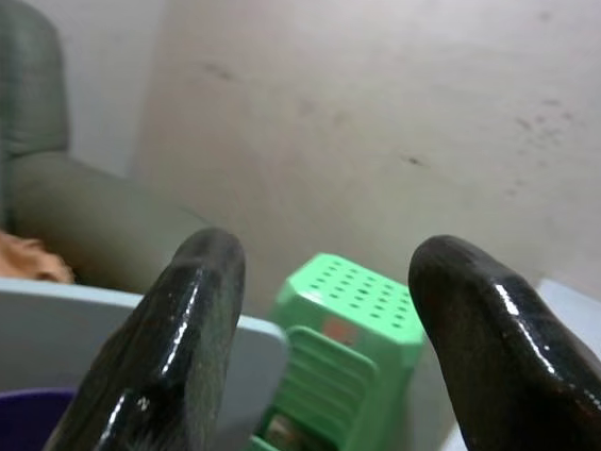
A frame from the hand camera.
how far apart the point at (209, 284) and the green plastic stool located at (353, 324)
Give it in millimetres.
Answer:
691
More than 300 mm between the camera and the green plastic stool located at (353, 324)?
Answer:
Yep.
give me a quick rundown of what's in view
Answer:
Two shiny black gripper fingers frame a green plastic item with a perforated top. On the left there's a grey-green padded seat, some orange-brown cloth, a light grey panel or bin edge and something purple in the corner. Behind it all is a pale surface with dark marks, and a white item sits at the right edge.
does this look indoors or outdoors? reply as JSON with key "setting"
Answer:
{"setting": "indoors"}
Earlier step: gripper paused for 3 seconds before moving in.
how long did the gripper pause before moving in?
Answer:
3 seconds
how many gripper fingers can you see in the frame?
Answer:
Two gripper fingers are visible.
